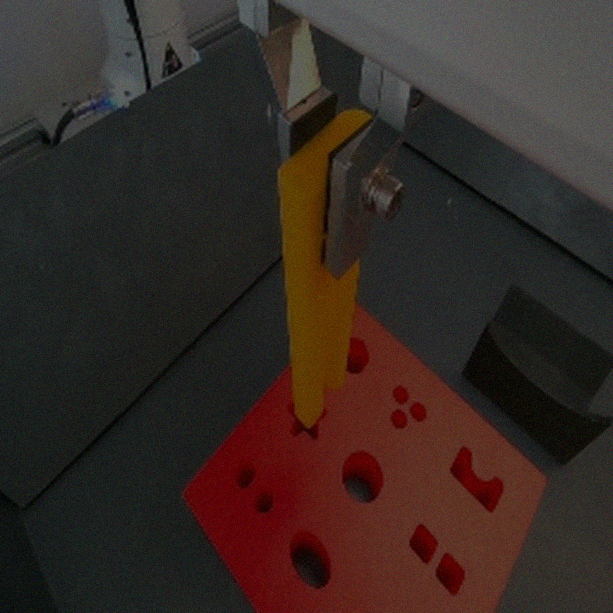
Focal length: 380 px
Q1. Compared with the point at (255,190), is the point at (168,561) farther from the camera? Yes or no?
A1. No.

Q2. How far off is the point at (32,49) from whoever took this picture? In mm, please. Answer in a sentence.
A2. That's 578 millimetres.

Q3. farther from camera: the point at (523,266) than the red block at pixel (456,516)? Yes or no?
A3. Yes.

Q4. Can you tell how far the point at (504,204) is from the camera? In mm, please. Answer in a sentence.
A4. The point at (504,204) sits about 557 millimetres away.

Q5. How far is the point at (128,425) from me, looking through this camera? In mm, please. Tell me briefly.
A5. Close to 407 millimetres.

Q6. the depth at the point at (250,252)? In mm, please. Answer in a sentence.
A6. Its depth is about 485 millimetres.

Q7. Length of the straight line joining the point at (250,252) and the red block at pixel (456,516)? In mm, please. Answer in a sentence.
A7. I'd say 319 millimetres.

